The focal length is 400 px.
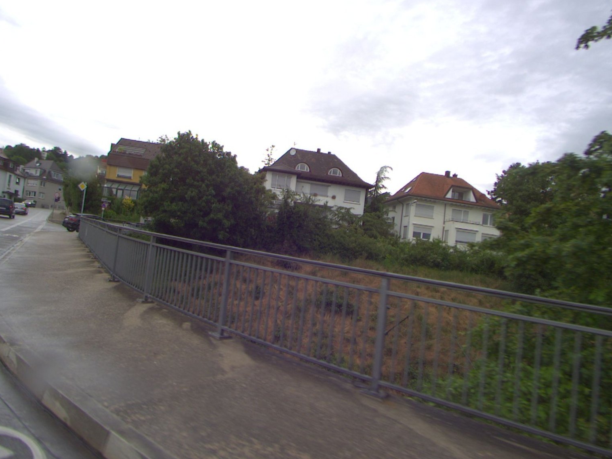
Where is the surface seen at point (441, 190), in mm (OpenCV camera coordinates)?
(20546, -5743, 62736)

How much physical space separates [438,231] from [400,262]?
87.3ft

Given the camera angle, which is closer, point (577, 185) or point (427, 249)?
point (577, 185)

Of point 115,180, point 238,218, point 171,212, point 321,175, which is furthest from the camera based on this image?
point 321,175

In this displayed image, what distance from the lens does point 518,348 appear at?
5.04 m

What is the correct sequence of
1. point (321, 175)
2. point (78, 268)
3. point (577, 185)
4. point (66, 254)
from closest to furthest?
point (577, 185), point (78, 268), point (66, 254), point (321, 175)

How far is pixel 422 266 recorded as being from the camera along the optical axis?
36.9 m

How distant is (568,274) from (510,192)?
31.3 metres

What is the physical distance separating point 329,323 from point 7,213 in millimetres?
32383

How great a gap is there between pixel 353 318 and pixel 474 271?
15556mm

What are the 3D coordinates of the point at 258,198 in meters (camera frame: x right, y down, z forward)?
(-4.14, -2.53, 34.07)

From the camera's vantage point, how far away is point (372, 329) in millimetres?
28637

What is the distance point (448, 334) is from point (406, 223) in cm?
3179

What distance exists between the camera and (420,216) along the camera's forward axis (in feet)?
196

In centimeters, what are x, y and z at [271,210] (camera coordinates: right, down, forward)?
(-280, -145, 3181)

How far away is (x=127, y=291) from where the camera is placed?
768 centimetres

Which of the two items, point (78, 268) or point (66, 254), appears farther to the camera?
point (66, 254)

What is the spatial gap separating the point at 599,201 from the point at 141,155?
174ft

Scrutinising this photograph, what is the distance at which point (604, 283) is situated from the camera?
5.48 m

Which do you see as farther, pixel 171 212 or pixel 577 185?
pixel 171 212

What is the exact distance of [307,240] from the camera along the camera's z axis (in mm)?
34119

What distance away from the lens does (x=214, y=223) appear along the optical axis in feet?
93.9

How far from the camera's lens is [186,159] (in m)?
28.3
